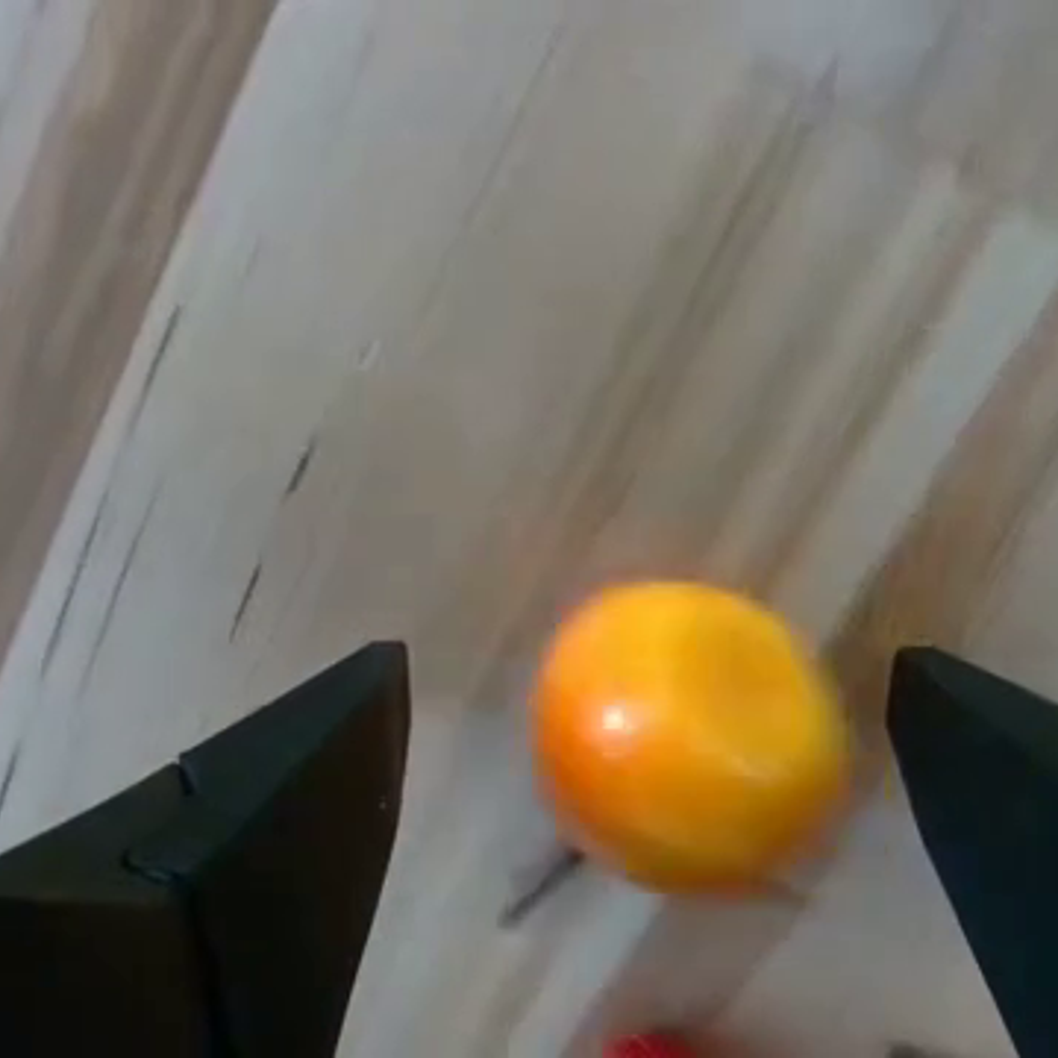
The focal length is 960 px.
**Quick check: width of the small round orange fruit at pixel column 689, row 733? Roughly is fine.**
approx. 3 cm

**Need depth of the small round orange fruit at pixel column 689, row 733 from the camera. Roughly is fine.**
approx. 9 cm

